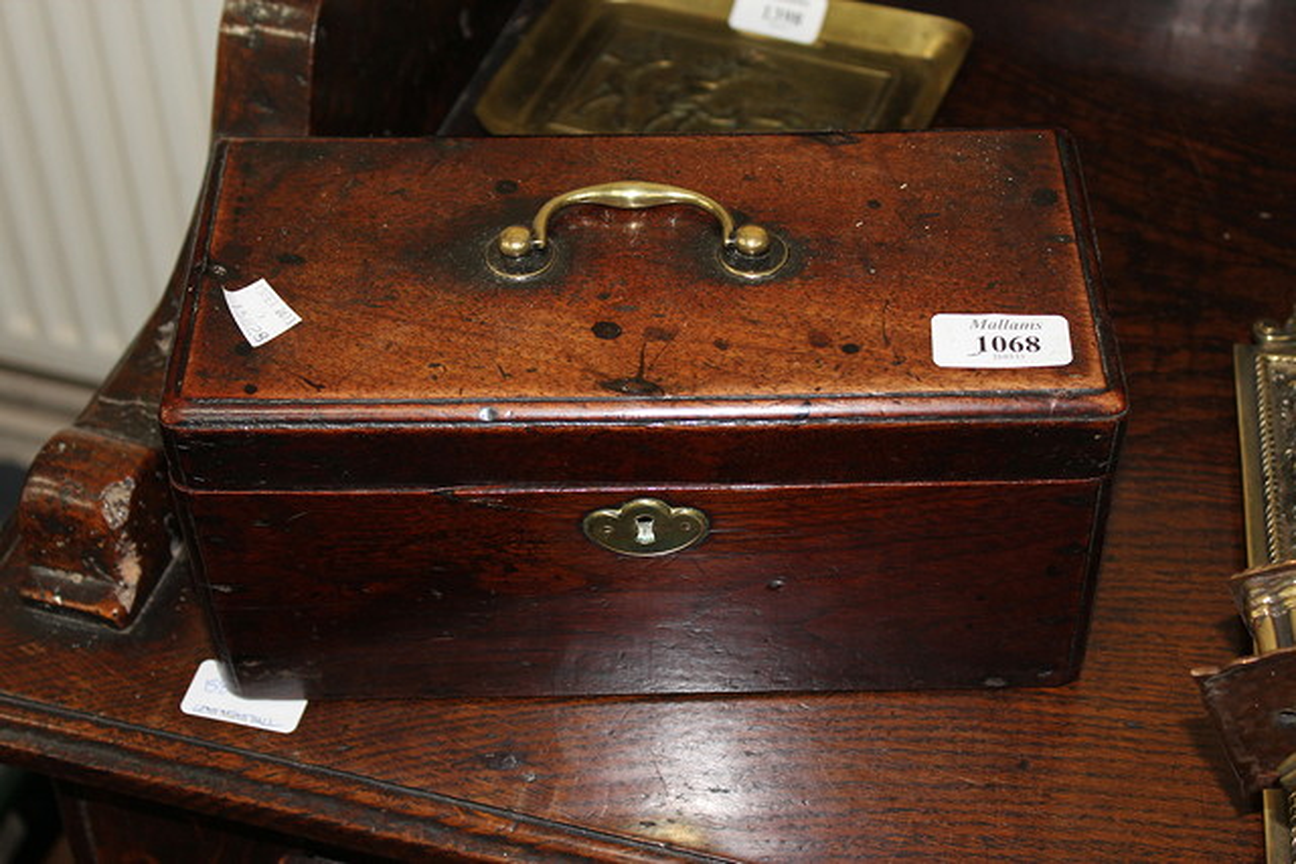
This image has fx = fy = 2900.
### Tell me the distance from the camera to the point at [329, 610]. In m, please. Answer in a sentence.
The point at [329, 610] sits about 0.834 m away.

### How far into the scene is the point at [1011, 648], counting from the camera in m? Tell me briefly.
Estimated at 0.847 m.

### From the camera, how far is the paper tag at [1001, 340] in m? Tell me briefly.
Maybe 0.795 m.

